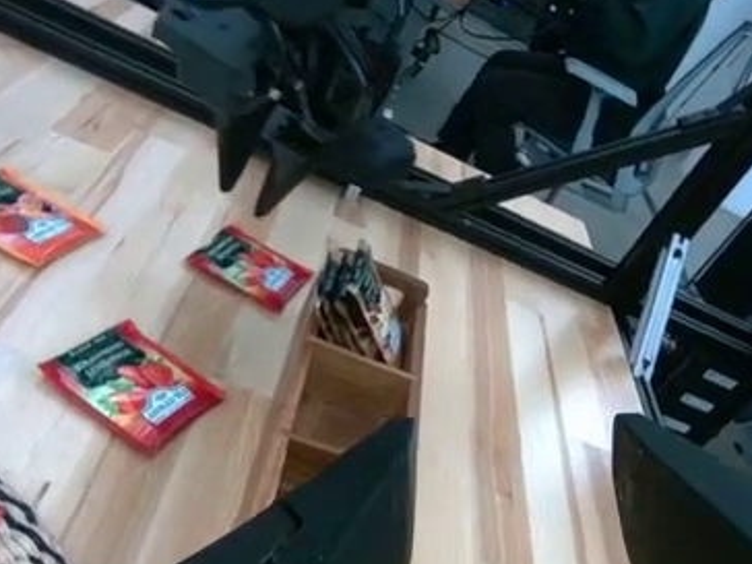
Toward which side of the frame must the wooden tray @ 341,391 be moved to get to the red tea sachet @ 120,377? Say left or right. left
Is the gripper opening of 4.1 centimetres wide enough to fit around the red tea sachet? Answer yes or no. no
